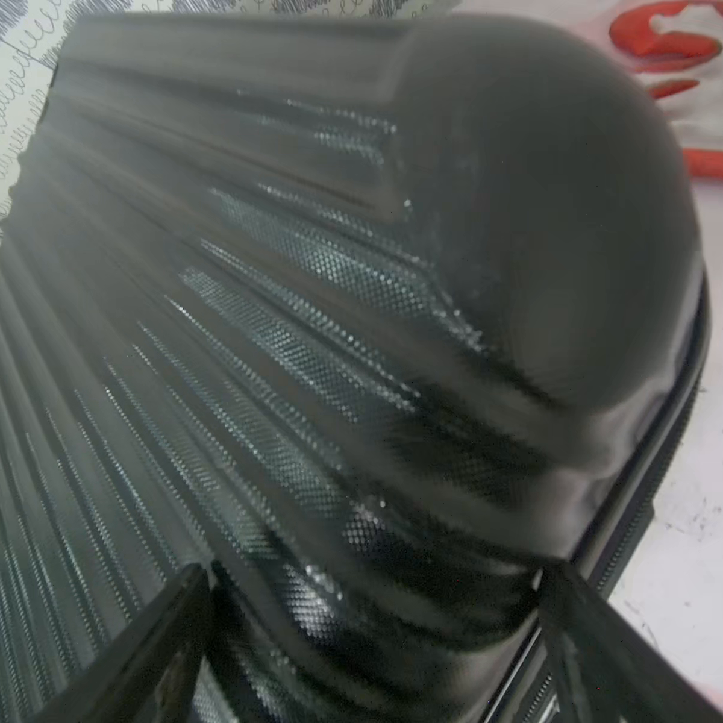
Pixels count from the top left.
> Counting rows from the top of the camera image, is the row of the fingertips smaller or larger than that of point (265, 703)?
smaller
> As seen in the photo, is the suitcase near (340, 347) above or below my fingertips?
above
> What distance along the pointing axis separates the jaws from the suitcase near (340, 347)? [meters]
0.008
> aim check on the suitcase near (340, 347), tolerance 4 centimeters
no
